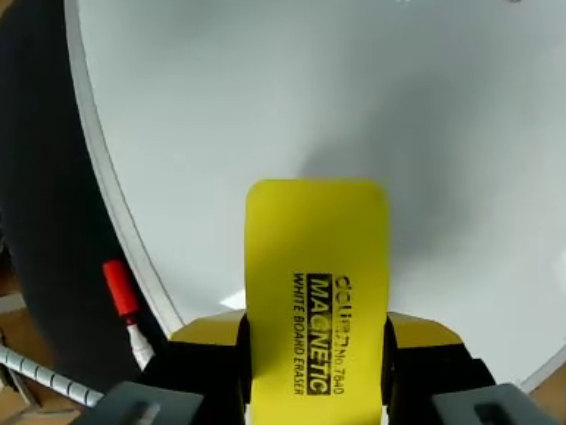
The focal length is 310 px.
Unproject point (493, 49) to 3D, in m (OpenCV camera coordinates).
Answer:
(0.141, -0.109, 0.153)

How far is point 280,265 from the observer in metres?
0.095

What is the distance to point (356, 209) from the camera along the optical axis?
0.314 ft

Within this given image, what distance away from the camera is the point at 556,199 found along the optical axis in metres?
0.148

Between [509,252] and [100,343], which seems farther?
[100,343]

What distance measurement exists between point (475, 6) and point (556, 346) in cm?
26.3

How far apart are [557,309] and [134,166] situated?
12.31 inches

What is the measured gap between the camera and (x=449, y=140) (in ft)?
0.525

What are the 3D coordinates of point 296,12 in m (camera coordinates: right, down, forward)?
(0.006, -0.130, 0.173)

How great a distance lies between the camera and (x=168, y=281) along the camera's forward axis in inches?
7.36

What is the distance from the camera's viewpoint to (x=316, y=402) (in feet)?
0.290

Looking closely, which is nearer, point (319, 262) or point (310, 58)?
point (319, 262)

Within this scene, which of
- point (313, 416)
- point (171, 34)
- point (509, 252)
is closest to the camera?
point (313, 416)

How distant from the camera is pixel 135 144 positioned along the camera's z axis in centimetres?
19.0

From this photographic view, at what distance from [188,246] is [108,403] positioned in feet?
0.447

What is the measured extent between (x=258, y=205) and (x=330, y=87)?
107 mm

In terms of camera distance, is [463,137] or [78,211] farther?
[78,211]

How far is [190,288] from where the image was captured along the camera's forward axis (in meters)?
0.185

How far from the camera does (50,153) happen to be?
20.8 centimetres

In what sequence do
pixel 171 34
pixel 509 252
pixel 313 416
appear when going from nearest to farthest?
pixel 313 416
pixel 509 252
pixel 171 34

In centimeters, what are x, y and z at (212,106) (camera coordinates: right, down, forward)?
(-4.5, -6.4, 18.1)

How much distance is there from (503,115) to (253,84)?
0.161m

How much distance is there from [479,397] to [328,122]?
0.155 m
